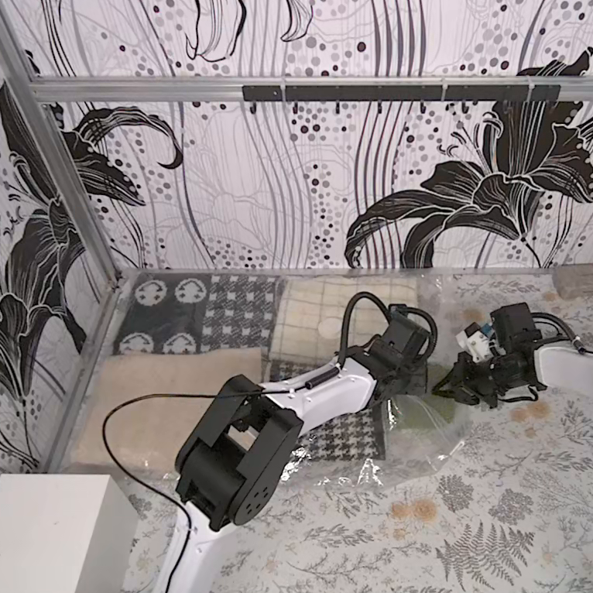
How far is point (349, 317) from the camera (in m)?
0.780
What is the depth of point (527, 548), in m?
0.859
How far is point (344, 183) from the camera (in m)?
1.114
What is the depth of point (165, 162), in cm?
106.3
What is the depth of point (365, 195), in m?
1.137
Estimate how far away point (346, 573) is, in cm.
84.1
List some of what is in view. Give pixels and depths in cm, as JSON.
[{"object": "black patterned folded cloth", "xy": [159, 311], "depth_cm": 111.4}]
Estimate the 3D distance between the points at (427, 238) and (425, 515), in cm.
59.0
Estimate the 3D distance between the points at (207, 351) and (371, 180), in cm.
45.5
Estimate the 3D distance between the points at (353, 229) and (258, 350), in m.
0.344
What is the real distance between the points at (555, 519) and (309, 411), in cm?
50.1
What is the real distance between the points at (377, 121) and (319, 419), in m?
0.597
